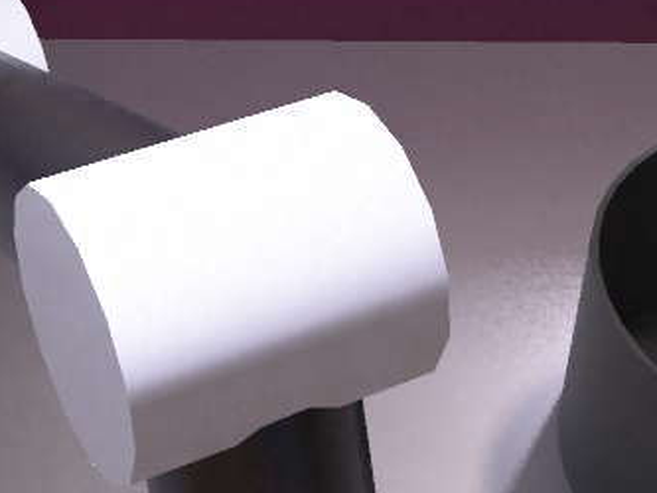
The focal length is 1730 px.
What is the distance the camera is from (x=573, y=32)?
1.05 meters

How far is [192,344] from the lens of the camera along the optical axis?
32.9cm

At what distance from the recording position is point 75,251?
1.076ft

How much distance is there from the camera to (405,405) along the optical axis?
802mm
